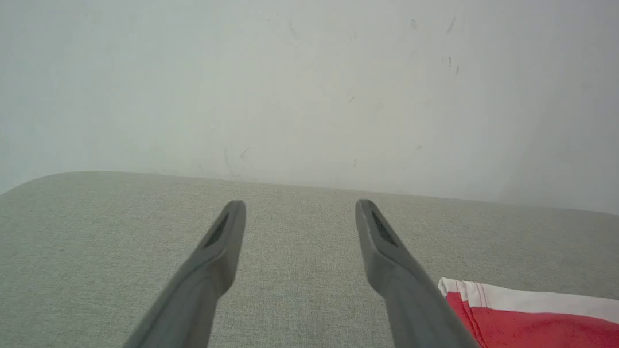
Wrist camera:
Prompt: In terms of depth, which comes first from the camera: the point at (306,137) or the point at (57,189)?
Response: Should be the point at (57,189).

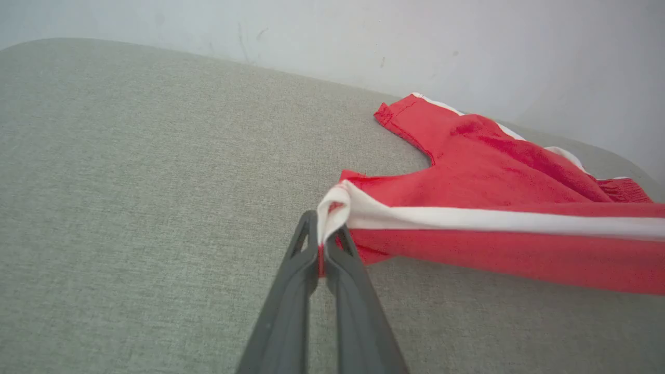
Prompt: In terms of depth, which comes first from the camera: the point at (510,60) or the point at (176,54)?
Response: Should be the point at (176,54).

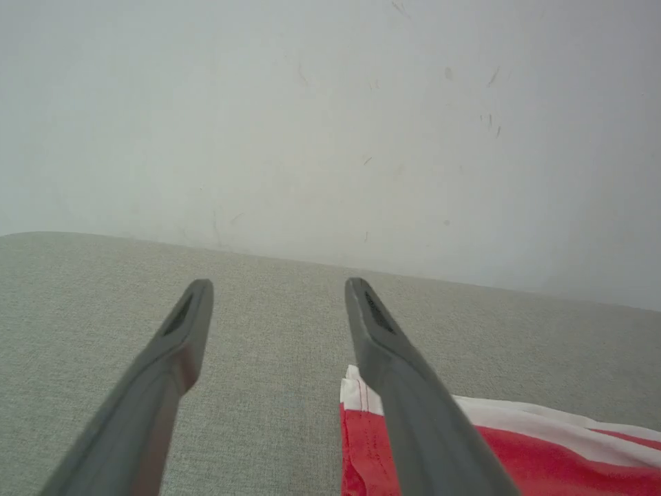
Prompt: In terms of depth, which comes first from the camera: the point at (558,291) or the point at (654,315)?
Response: Should be the point at (654,315).

